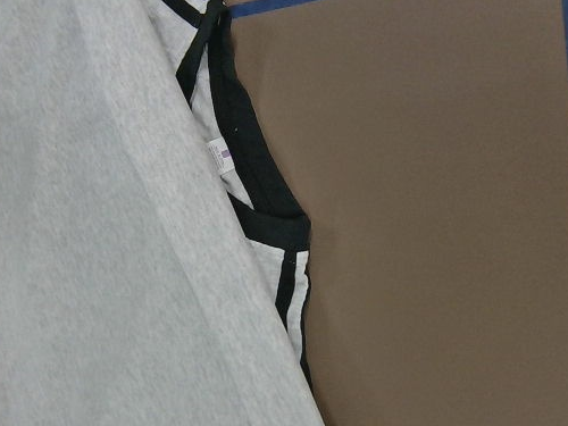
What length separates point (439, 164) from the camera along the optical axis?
13.07 inches

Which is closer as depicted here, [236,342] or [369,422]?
[369,422]

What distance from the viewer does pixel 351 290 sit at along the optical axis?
13.82 inches

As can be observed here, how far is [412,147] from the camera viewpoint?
1.105 feet

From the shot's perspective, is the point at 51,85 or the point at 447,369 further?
the point at 51,85

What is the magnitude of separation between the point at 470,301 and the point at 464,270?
0.019m

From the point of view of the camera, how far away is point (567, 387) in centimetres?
31.0

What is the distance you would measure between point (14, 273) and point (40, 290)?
0.031m

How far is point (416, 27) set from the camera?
335mm

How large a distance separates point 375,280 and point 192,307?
13.4 cm

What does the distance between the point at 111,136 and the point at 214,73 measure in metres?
0.099

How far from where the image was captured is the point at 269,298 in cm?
36.3

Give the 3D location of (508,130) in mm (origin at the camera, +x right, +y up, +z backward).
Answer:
(136, 50, -319)

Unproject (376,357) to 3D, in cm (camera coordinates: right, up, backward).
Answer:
(6.0, -9.4, -34.6)

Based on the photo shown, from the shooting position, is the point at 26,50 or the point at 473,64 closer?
the point at 473,64

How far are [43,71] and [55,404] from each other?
27.4 cm

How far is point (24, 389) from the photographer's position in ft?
1.433

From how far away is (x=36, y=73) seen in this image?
0.434 metres

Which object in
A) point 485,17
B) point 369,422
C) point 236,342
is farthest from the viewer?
point 236,342

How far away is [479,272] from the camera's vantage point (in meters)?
0.325

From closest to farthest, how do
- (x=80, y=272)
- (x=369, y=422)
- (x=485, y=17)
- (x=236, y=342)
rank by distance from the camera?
(x=485, y=17)
(x=369, y=422)
(x=236, y=342)
(x=80, y=272)

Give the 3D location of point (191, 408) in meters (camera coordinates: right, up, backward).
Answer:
(-0.067, -0.142, -0.385)

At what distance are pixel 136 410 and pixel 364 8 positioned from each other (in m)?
0.334
